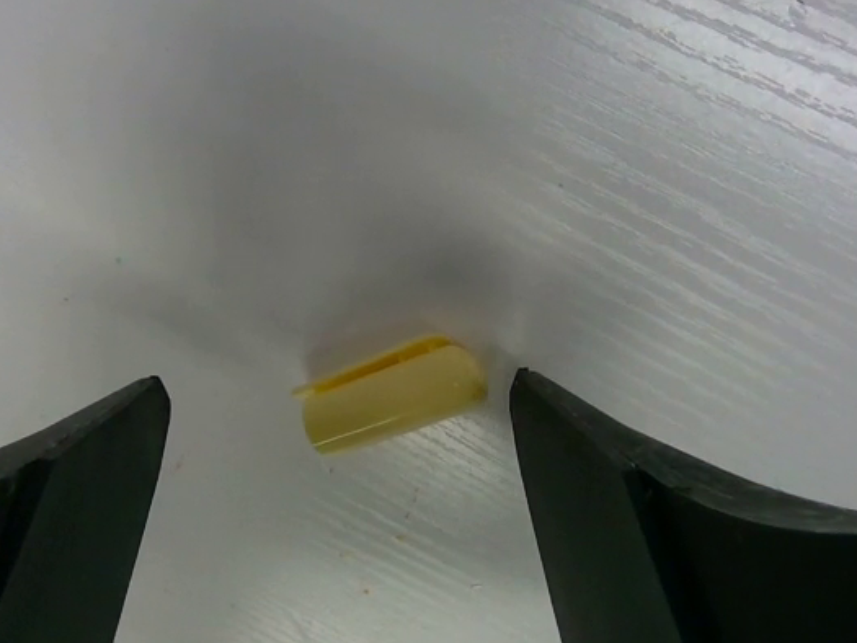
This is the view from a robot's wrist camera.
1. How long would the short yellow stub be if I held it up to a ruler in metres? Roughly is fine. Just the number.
0.04
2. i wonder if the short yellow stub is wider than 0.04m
no
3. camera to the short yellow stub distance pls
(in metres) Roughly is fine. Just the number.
0.15
